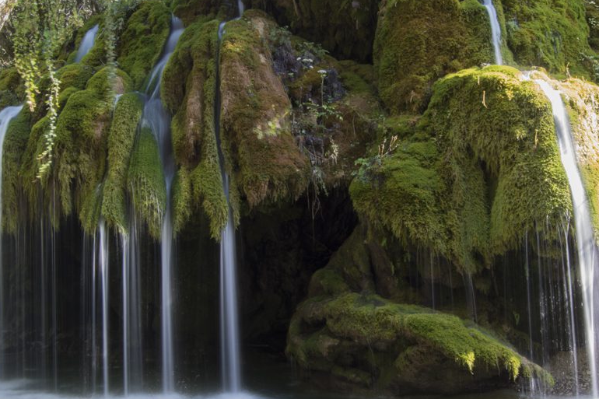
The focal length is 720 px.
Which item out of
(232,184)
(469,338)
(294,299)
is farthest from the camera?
(294,299)

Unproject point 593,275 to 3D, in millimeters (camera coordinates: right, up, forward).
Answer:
(3098, -802, 7555)

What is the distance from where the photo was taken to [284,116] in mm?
9154

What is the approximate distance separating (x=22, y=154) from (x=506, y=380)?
21.6 ft

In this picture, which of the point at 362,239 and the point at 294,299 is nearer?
the point at 362,239

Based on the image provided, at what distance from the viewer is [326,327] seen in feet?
27.0

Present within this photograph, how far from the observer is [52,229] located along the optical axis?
9.46 metres

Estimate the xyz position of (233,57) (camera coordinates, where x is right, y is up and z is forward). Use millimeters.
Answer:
(-865, 1863, 9415)

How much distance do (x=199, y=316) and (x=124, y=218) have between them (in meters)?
3.00

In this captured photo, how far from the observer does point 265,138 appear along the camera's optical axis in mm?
8857

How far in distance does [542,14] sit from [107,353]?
24.0ft

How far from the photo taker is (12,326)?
12.8 meters

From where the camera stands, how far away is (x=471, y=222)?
314 inches

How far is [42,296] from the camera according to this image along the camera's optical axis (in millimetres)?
11759

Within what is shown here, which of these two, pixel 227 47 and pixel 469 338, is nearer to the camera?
pixel 469 338

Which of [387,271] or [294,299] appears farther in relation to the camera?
[294,299]

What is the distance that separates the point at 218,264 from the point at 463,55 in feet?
15.2

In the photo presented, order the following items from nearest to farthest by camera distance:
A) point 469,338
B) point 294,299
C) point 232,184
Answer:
1. point 469,338
2. point 232,184
3. point 294,299

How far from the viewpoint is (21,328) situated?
41.7 ft

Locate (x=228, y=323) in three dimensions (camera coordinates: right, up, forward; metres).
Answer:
(-0.86, -1.51, 8.74)

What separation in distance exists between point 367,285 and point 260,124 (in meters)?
2.37

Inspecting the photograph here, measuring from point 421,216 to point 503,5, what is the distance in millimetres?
3766

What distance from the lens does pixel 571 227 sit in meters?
7.46
